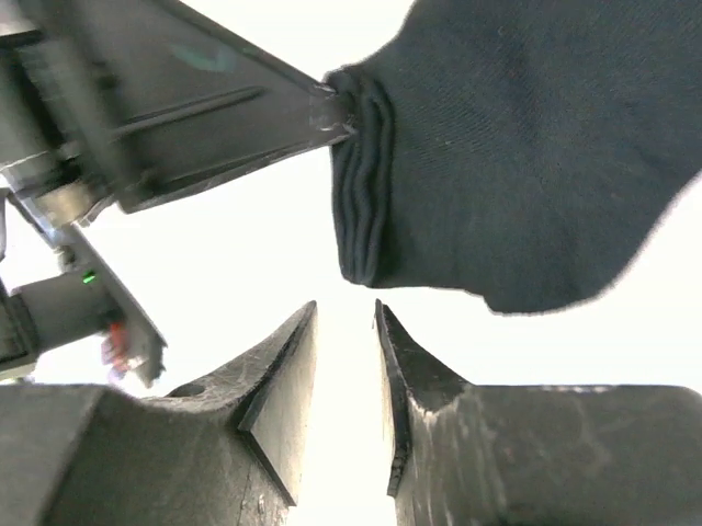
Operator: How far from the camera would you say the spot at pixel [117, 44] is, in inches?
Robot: approximately 4.6 inches
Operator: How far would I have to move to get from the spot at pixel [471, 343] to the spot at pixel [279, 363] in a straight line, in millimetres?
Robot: approximately 89 millimetres
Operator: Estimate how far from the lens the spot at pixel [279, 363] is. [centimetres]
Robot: approximately 9.1 centimetres
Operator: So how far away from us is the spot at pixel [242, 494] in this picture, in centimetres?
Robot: approximately 6.7 centimetres
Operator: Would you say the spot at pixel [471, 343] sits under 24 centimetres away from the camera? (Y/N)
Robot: Y
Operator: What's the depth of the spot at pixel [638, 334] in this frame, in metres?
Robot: approximately 0.119 metres
